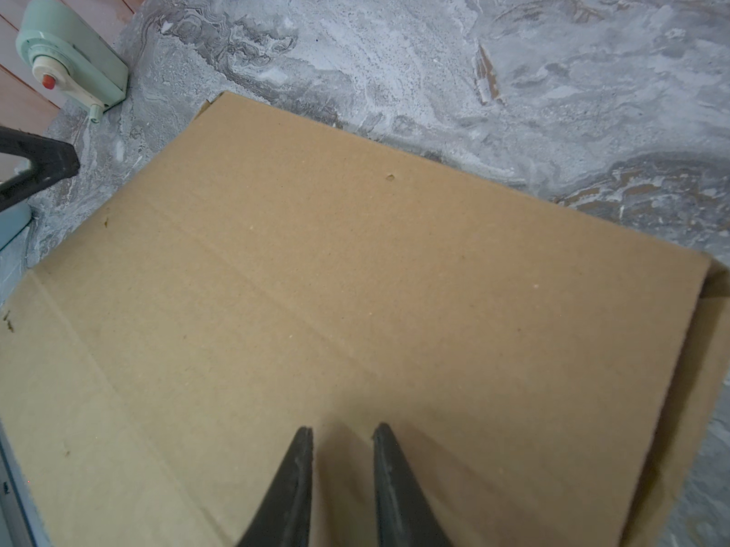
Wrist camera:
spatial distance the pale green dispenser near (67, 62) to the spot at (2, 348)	28.8 cm
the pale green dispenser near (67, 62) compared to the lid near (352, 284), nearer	the lid
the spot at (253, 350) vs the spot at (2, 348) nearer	the spot at (253, 350)
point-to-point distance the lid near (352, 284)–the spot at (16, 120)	62.6 cm
